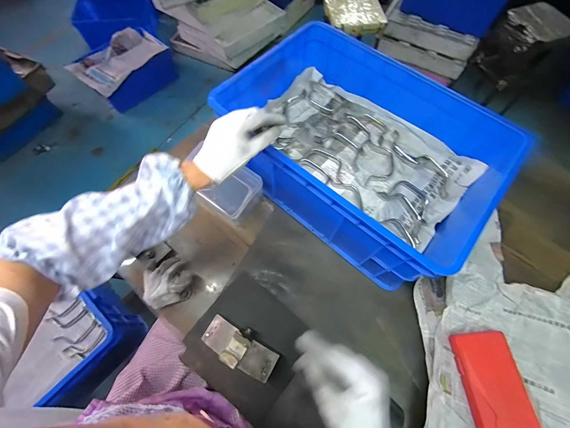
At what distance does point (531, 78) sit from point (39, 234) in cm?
227.0

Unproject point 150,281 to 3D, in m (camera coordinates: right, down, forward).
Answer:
(-0.258, 0.130, 0.490)

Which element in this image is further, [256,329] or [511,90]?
[511,90]

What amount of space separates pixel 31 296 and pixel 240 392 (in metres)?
0.365

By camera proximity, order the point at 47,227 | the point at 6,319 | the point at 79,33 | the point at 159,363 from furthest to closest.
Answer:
the point at 79,33, the point at 159,363, the point at 47,227, the point at 6,319

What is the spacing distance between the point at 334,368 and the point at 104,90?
2081 millimetres

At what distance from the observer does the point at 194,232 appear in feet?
1.963

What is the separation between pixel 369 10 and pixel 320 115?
1.166m

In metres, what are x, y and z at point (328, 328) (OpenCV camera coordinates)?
(0.090, 0.239, 0.534)

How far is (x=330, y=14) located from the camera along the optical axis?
1.392 meters

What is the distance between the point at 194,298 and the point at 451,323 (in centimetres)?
53.1

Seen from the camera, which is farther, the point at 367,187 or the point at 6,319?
the point at 367,187

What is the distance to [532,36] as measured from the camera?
1295 millimetres

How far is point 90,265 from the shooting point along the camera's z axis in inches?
12.90

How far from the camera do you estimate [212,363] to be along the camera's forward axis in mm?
498

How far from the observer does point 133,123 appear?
1790mm

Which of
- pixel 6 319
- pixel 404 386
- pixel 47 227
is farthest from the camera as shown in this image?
pixel 404 386

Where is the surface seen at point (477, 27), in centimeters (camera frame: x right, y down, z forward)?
(115.0, -111.2, 152.2)

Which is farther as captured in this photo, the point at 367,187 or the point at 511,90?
the point at 511,90

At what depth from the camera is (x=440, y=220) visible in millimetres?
551

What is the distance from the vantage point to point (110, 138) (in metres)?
1.736

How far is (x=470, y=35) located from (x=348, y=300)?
190.4cm

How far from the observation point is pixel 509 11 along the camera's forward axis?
4.626 feet
